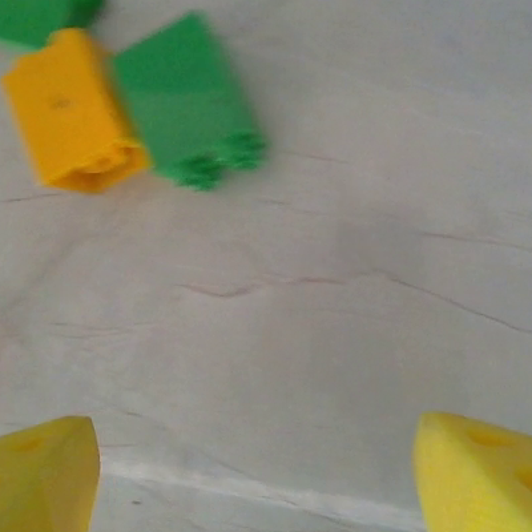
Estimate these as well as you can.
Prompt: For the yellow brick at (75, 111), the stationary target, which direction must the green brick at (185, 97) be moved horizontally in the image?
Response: left

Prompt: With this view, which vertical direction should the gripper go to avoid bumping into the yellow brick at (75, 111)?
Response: down

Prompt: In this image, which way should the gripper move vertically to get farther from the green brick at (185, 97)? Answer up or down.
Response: down

